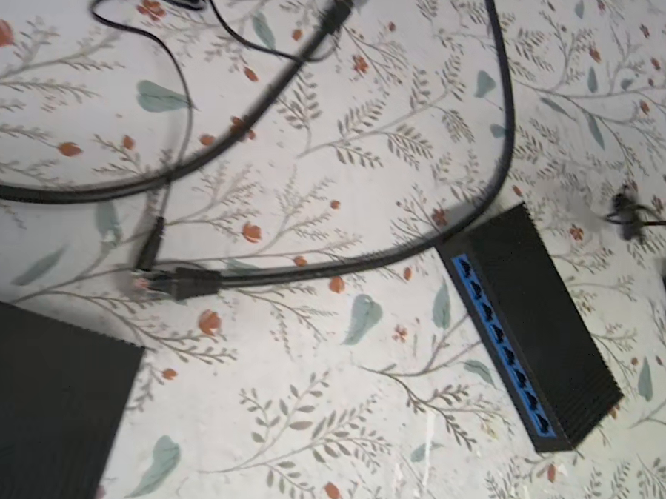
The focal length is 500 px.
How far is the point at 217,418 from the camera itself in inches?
9.38

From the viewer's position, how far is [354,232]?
0.309 meters

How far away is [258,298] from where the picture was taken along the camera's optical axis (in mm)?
266

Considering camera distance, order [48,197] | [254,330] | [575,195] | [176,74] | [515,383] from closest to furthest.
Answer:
[48,197] → [254,330] → [176,74] → [515,383] → [575,195]

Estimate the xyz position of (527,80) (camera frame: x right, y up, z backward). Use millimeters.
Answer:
(167, 136, -440)

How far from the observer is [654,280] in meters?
0.436

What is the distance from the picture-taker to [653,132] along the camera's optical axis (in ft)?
1.677

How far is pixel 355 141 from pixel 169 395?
0.188m

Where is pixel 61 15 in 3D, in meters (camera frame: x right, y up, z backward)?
(-0.144, 0.115, -0.265)

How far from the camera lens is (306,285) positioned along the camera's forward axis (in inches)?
11.11

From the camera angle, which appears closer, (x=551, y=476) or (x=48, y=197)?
(x=48, y=197)

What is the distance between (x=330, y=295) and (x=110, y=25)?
0.181 meters

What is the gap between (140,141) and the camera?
0.263 metres

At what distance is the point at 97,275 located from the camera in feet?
0.764

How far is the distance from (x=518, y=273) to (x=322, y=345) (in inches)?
5.48

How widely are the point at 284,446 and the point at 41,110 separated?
19.7 centimetres

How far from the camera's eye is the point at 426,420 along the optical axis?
0.291 m

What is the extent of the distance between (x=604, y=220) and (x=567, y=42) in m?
0.171

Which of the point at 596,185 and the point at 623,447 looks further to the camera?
the point at 596,185

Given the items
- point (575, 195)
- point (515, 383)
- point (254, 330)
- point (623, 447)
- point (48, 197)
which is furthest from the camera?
point (575, 195)

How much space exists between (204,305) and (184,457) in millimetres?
68

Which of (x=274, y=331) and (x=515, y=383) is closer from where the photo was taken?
(x=274, y=331)

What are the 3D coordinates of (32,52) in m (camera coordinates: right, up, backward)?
(-0.152, 0.093, -0.252)
